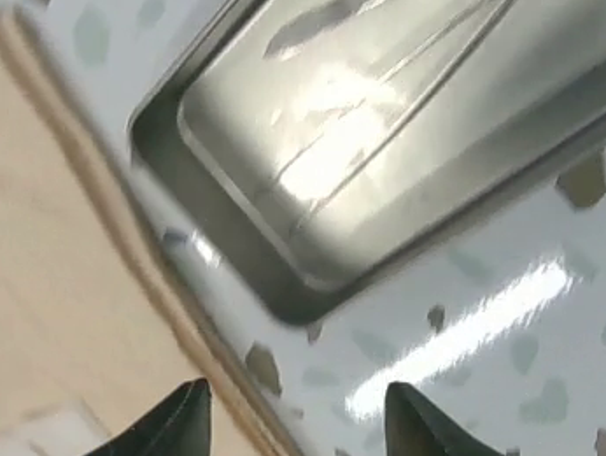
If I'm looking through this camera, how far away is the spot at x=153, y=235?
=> approximately 0.267 m
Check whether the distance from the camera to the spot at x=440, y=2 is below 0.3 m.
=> yes
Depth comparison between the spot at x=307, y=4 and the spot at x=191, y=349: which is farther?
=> the spot at x=191, y=349
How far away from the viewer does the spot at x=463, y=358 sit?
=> approximately 0.238 m
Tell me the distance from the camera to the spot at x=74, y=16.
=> approximately 0.241 m
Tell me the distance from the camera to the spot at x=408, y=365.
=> approximately 0.248 m
